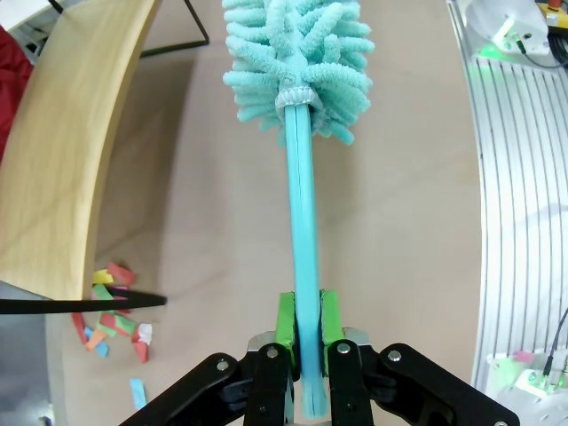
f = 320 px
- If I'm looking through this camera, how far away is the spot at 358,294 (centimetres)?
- Estimated at 35.9 cm.
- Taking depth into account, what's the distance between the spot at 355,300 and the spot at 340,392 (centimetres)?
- Looks like 28.6 cm.
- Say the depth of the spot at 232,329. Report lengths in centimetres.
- The spot at 232,329 sits about 37.2 cm away.
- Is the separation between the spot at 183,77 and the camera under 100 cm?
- yes
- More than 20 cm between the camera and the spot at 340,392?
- no
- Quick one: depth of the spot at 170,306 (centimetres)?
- The camera is 38.8 cm from the spot at 170,306.
